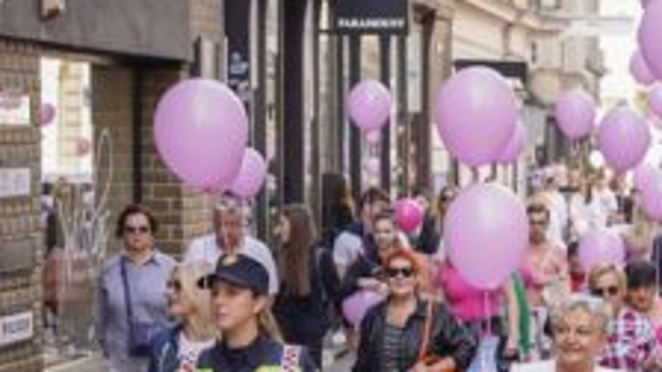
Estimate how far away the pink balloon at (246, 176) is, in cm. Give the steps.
Endpoints: (260, 152), (237, 198)
Physical size ~ 34.4 cm
Size in pixels = sqrt((260 - 237)**2 + (198 - 152)**2) = 51 px
Focal length ~ 2760 px
Depth = focal length * physical size / size in pixels = 2760 * 34.4 / 51 = 1861.6 cm
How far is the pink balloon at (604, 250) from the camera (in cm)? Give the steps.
Endpoints: (577, 250), (626, 250)
Physical size ~ 32.5 cm
Size in pixels = 626 - 577 = 49 px
Depth = focal length * physical size / size in pixels = 2760 * 32.5 / 49 = 1830.6 cm
